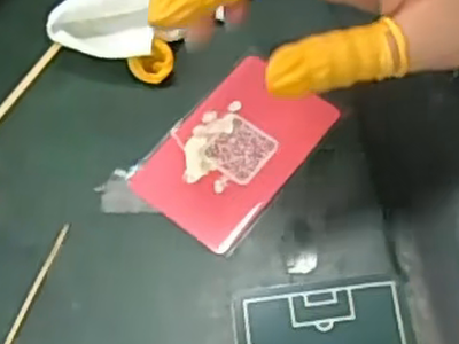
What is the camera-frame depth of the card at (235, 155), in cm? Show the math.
Edges: (319, 96), (198, 241)
Real size across the view: about 8.3 cm
Apparent size = sqrt((319 - 198)^2 + (241 - 96)^2) = 189 px
Focal length: about 820 px
Depth = focal length * real size / apparent size = 820 * 8.3 / 189 = 36.0 cm
